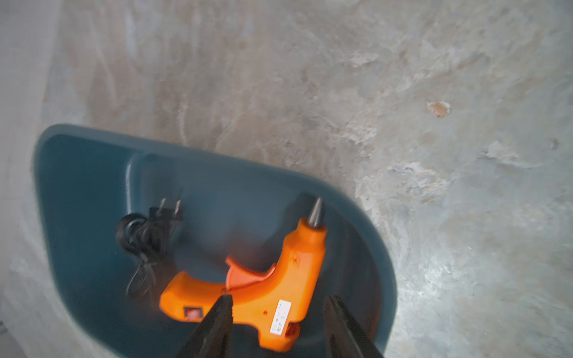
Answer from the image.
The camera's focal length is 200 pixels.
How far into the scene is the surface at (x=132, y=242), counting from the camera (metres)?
0.170
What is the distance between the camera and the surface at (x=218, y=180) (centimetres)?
17.2
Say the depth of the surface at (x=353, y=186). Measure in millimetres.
139
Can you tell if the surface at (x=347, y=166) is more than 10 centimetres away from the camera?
yes
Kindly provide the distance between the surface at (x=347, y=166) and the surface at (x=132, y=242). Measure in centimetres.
18.2
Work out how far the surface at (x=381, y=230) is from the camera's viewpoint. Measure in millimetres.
140
